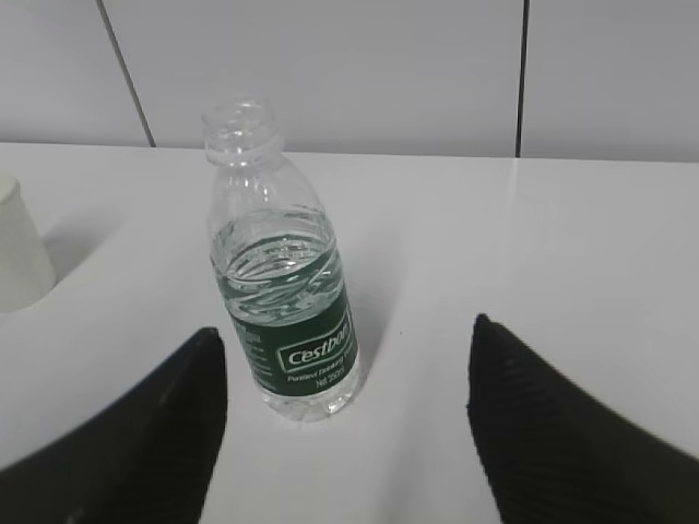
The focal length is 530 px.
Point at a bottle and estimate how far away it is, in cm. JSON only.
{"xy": [281, 274], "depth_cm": 23.8}
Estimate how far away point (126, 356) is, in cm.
36.1
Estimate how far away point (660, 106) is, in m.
0.446
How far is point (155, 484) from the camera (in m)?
0.080
